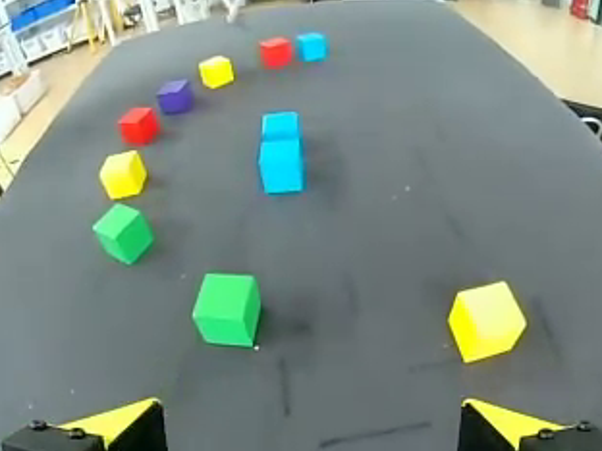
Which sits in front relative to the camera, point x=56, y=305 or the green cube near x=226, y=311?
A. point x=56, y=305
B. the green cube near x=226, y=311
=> B
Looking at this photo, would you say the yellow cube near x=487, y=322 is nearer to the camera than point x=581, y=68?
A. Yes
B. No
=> A
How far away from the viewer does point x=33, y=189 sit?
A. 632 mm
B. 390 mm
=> B
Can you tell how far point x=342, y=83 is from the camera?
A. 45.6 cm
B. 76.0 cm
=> A
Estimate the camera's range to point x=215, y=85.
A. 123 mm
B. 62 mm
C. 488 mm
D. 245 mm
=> C
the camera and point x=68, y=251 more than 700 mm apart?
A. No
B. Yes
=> A
